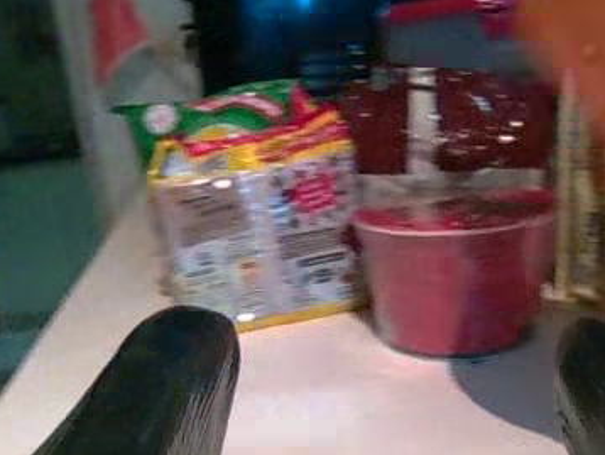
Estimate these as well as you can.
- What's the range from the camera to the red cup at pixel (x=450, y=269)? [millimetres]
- ~382 mm.
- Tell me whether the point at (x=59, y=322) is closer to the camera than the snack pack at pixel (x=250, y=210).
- No.
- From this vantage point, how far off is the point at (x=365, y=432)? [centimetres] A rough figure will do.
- ~33 cm.
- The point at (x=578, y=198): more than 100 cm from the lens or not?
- No.
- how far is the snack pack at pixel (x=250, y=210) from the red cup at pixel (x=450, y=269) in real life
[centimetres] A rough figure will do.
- ~15 cm.
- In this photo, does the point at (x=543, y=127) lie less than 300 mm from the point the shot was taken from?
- No.
